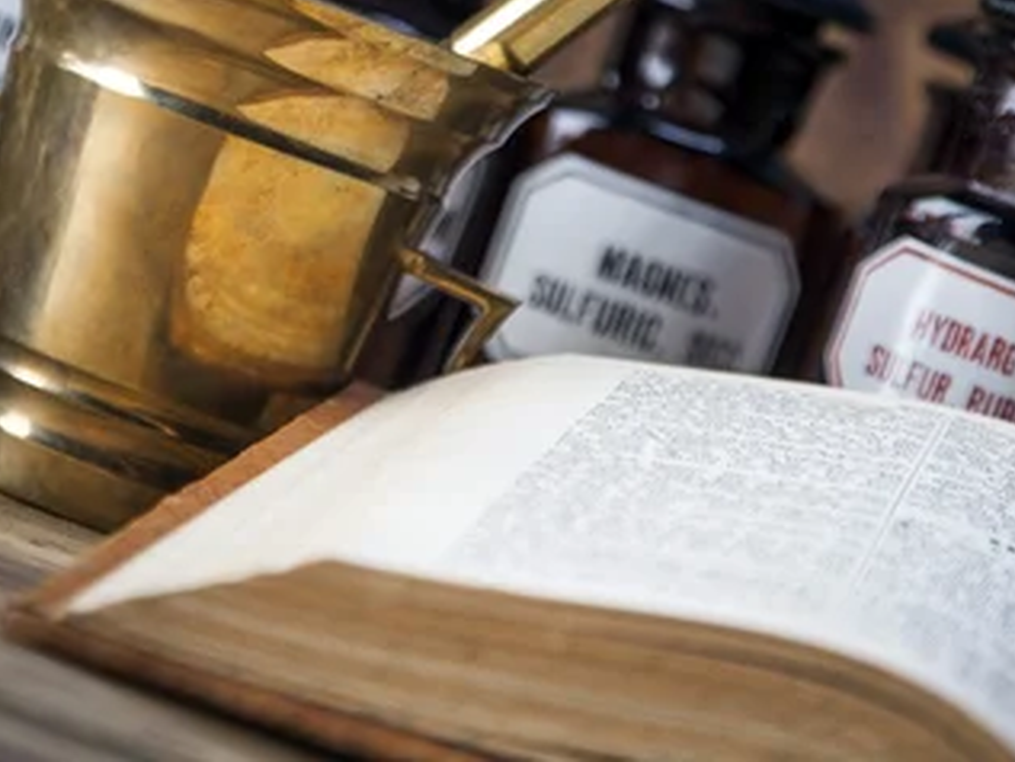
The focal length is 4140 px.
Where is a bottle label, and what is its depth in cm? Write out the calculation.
Location: (635, 273)
Edges: (494, 241), (792, 305)
Size in the image = sqrt((792 - 494)^2 + (305 - 241)^2) = 305 px
Physical size ≈ 6.5 cm
Distance from the camera = focal length * physical size / size in the image = 4140 * 6.5 / 305 = 88.2 cm
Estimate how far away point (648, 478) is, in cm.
68.6
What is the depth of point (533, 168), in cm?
89.5
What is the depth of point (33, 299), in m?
0.77
